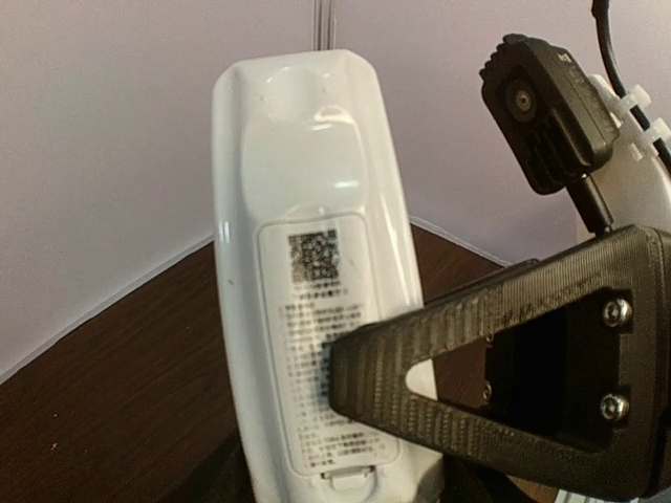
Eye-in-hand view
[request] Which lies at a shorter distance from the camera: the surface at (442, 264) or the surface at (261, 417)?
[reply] The surface at (261, 417), I think.
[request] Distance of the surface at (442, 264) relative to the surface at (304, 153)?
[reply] Roughly 58.5 cm.
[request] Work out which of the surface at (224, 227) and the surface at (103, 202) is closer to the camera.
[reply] That's the surface at (224, 227).
